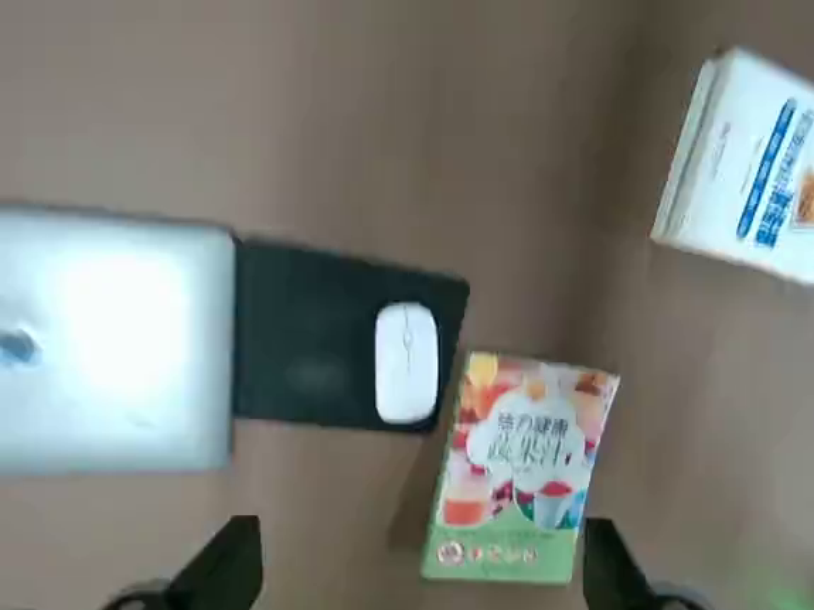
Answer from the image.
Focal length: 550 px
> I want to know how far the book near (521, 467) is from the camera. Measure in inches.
That's 22.6 inches.
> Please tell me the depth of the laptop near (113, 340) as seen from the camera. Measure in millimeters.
About 424 millimeters from the camera.
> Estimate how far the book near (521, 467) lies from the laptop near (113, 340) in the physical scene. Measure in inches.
Approximately 15.3 inches.
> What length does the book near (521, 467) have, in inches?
close to 9.6 inches
